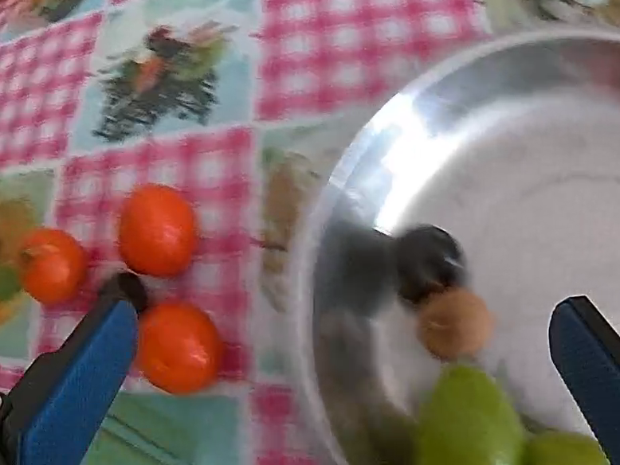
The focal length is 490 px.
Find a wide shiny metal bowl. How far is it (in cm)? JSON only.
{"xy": [602, 164], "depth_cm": 19.6}
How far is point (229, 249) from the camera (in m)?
0.211
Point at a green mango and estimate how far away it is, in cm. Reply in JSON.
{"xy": [468, 437], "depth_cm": 13.0}
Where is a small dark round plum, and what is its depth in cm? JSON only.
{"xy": [429, 258], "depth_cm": 17.0}
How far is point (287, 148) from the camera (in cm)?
23.0
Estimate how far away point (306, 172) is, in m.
0.223
